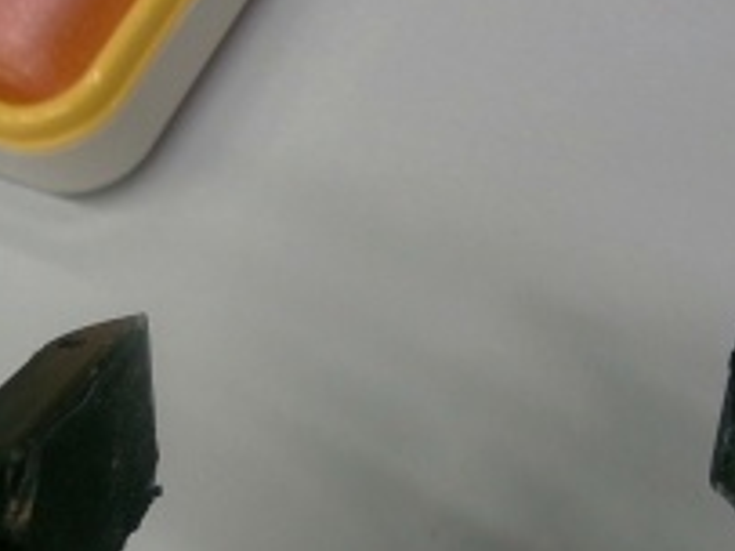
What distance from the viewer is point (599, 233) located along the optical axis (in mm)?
197

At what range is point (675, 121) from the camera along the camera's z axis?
0.21 metres

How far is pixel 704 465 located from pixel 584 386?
3.0cm

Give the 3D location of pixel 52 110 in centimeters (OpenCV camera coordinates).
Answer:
(-7.6, -3.9, 19.1)

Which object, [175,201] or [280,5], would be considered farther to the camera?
[280,5]

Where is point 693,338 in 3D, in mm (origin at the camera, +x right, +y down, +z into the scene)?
(75, 15, 181)

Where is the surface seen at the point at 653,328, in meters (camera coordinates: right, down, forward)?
(0.066, 0.012, 0.183)

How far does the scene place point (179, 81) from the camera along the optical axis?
0.715 ft

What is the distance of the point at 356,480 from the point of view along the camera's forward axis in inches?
6.90

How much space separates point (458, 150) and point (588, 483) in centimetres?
9.4

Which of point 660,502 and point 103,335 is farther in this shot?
point 660,502

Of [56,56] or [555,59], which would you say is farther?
[555,59]

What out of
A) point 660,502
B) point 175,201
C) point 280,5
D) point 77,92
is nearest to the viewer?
point 660,502

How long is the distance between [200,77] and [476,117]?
84 mm

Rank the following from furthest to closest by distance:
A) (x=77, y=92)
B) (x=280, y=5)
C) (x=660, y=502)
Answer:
(x=280, y=5) → (x=77, y=92) → (x=660, y=502)

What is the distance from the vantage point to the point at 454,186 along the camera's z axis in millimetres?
209

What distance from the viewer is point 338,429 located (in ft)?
0.59

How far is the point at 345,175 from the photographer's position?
0.708ft

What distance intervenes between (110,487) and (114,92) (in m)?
0.14

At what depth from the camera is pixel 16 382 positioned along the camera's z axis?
0.08 metres

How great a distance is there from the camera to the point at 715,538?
6.28 inches

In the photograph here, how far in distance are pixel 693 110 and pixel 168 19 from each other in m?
0.14

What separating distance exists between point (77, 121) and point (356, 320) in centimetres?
8.3
